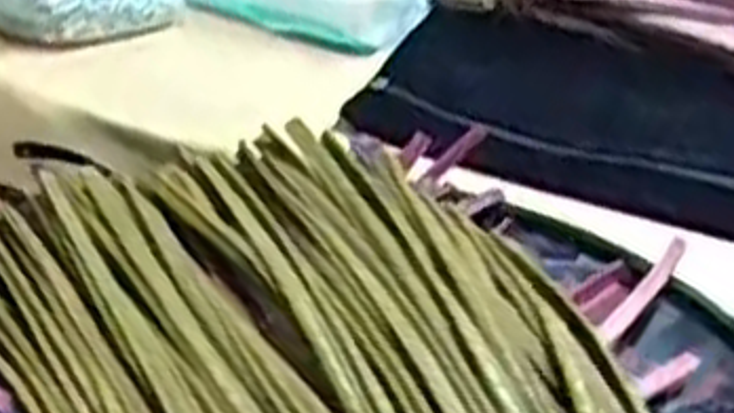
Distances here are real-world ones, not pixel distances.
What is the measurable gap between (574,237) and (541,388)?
24.5 cm

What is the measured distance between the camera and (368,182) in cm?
75.3

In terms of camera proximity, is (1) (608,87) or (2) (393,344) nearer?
(2) (393,344)

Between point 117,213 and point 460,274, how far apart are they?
6.93 inches

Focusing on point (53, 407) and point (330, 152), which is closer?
point (53, 407)

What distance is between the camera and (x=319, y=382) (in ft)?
2.039

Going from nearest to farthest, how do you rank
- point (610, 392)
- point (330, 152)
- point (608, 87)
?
point (610, 392)
point (330, 152)
point (608, 87)

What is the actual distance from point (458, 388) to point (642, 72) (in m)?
0.514

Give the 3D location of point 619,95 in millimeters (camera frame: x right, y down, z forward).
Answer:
(183, -81, 1067)

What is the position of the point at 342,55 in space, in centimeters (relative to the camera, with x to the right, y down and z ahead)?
(-1.8, -11.2, 106.8)

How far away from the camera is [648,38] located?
3.588 feet

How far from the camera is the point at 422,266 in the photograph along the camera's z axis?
69.3cm

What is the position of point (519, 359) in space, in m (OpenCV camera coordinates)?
(0.068, 0.068, 0.650)

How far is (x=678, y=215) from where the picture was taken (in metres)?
0.921

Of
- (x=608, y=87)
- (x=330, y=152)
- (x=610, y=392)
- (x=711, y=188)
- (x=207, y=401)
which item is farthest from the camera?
(x=608, y=87)

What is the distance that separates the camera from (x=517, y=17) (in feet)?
3.732

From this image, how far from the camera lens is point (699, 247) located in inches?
34.72

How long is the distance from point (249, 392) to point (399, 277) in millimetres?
103

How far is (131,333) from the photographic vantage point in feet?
2.136

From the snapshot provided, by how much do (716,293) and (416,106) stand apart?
0.267 metres

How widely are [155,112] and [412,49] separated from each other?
21.0 cm

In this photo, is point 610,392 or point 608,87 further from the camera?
point 608,87

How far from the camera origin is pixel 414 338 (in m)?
0.645
